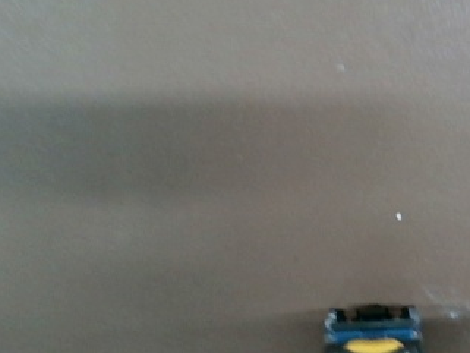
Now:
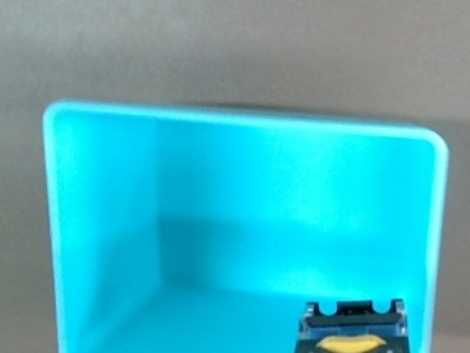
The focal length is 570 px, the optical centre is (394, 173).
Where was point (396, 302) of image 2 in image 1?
moved
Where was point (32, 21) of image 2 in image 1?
out of view
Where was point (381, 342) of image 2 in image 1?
moved
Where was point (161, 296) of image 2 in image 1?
out of view
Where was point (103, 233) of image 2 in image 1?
out of view
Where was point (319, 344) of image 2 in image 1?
moved
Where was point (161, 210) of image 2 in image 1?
out of view
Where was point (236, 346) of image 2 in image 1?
out of view
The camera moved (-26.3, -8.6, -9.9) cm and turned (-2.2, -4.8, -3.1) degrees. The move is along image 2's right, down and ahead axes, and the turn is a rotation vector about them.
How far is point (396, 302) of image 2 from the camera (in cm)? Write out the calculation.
Same point in image 1: it moved, so can't triangulate
Depth ~ 16.1 cm
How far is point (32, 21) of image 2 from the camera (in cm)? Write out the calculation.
Same point in image 1: out of view, so can't triangulate
Depth ~ 26.4 cm
